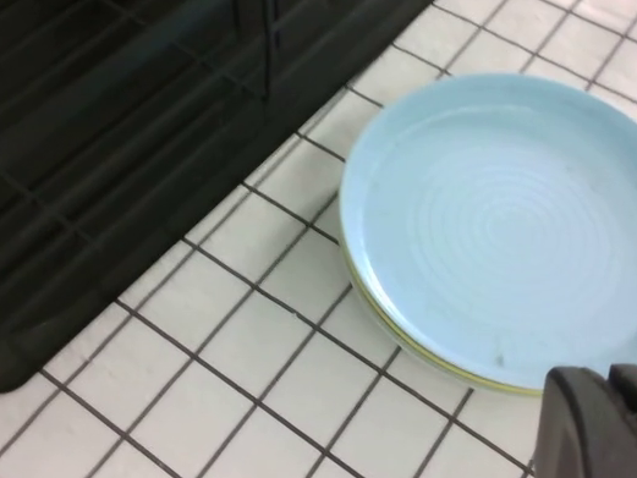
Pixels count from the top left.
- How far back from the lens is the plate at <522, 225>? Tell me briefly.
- It's 15.4 inches away.
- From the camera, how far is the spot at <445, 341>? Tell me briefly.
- Roughly 14.0 inches from the viewpoint.
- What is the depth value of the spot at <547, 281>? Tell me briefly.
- That's 14.8 inches.
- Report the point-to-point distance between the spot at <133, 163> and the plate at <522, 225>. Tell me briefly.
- Looks like 8.5 inches.
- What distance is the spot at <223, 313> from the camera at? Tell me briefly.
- Around 15.0 inches.
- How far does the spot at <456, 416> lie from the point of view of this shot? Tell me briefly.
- Maybe 14.1 inches.
